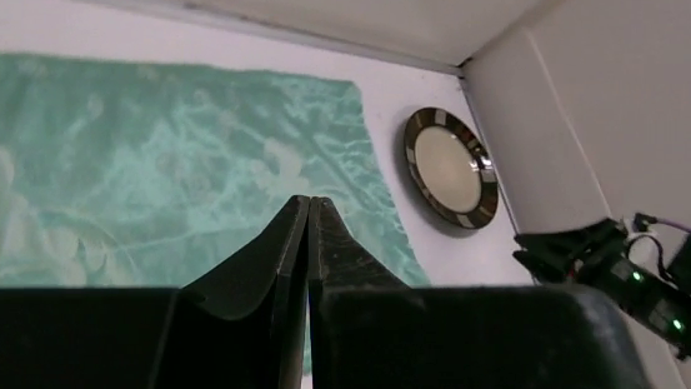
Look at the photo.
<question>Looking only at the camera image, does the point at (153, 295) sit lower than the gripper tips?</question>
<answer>yes</answer>
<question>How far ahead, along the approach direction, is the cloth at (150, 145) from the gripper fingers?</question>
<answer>26.2 cm</answer>
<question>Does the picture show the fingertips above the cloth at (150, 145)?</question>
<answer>no</answer>
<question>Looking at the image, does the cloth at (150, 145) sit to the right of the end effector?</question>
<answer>no</answer>
